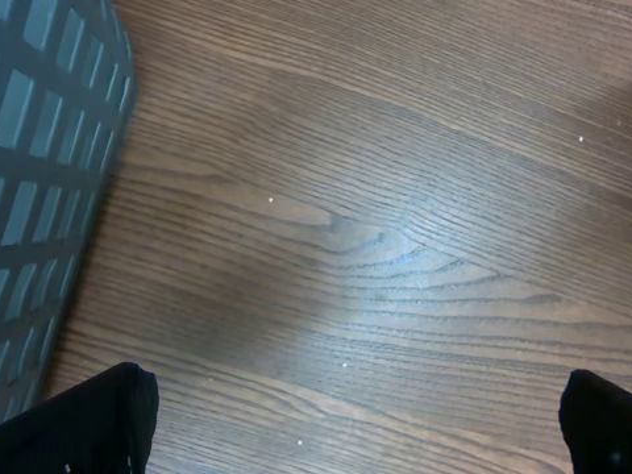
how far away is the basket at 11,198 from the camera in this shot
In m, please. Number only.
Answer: 0.17
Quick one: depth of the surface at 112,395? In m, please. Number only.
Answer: 0.09
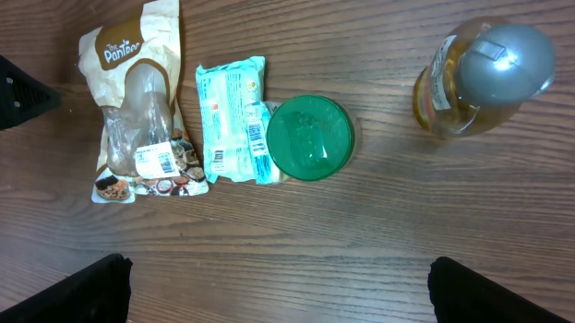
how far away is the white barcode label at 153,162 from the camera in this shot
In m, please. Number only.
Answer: 0.33
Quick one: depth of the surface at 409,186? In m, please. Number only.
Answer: 0.28
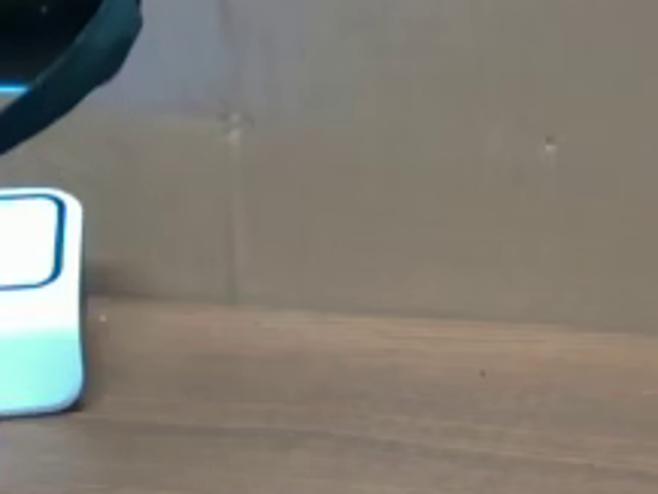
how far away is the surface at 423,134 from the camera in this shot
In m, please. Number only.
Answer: 0.60
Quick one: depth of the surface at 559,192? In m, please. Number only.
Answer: 0.60
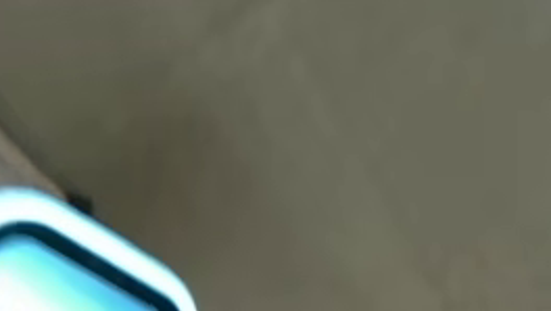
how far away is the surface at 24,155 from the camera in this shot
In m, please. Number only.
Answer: 0.30
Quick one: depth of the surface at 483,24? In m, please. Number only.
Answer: 0.21
